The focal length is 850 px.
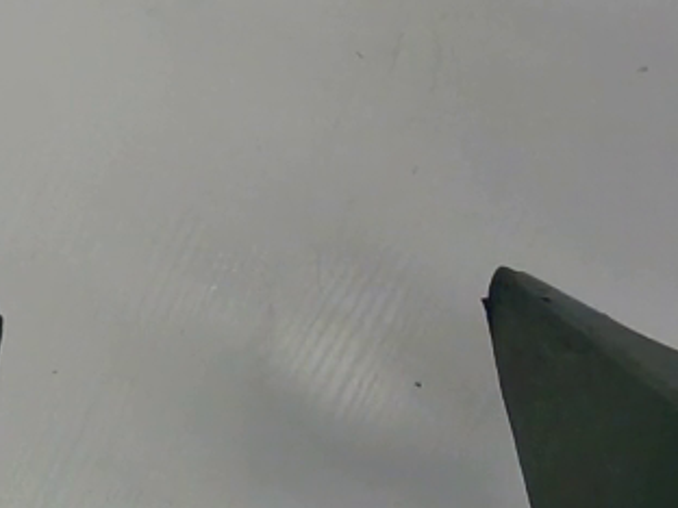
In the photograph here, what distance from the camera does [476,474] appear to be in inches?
11.27

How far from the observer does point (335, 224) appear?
0.305m

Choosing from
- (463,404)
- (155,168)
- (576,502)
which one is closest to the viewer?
(576,502)

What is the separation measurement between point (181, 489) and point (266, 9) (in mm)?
180

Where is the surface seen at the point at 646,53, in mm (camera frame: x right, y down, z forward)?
(105, -70, 300)

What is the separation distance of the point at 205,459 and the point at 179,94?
13.6 cm

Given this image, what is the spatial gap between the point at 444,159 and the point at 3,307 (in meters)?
0.175

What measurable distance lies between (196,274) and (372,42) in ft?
0.354

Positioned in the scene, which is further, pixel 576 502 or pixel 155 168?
pixel 155 168

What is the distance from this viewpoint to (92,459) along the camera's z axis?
11.93 inches

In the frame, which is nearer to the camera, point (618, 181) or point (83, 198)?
point (618, 181)

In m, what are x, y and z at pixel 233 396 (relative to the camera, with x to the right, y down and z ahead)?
(-0.038, 0.050, 0.300)

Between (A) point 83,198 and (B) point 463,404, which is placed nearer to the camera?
(B) point 463,404

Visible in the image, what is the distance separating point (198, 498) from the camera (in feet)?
0.972

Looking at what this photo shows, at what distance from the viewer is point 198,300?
30.7 centimetres

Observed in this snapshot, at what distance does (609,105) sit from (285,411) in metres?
0.153

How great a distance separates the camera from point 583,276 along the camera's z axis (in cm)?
29.2

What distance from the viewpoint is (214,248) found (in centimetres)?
30.9

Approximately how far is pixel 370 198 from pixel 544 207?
5.9 centimetres

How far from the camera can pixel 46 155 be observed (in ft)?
1.060

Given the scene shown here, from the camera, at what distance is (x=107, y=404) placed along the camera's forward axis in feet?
1.001

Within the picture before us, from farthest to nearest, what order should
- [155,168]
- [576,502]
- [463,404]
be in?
1. [155,168]
2. [463,404]
3. [576,502]

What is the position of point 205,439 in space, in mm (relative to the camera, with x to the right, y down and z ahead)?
(-47, 65, 299)
